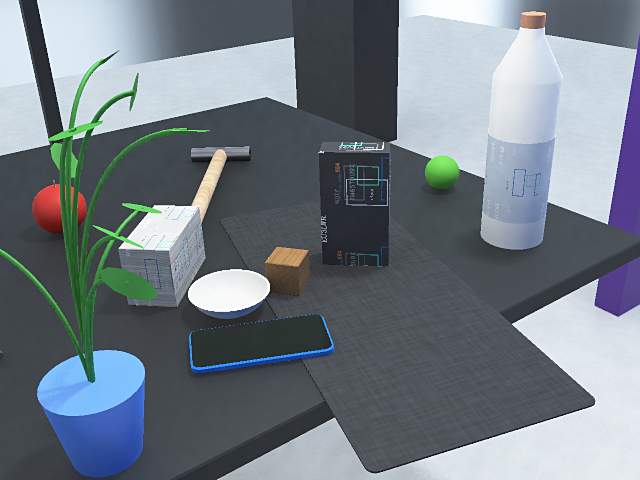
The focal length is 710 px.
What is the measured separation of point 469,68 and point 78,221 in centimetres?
417.7

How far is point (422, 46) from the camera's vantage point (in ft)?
18.107

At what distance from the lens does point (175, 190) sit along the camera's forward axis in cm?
122.0

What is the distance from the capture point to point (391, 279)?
36.20 inches

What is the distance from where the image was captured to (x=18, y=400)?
0.728 metres

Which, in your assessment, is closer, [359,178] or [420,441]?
[420,441]

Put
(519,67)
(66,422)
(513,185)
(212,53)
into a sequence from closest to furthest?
1. (66,422)
2. (519,67)
3. (513,185)
4. (212,53)

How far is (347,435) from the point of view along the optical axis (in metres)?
0.663

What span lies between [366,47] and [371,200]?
247.3cm

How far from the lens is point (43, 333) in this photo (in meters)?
0.838

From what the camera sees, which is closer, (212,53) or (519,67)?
(519,67)

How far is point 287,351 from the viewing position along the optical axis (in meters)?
0.771

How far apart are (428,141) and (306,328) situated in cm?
283.0

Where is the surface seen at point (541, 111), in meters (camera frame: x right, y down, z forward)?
(0.282, -0.164, 0.898)

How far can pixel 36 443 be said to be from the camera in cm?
67.1

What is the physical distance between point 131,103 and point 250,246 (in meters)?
0.488

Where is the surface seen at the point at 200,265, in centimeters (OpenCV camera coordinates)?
(-16.4, 3.5, 97.0)

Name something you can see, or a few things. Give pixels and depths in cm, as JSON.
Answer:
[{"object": "phone", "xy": [259, 343], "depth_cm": 78.7}, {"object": "box", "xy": [355, 203], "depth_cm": 91.3}]
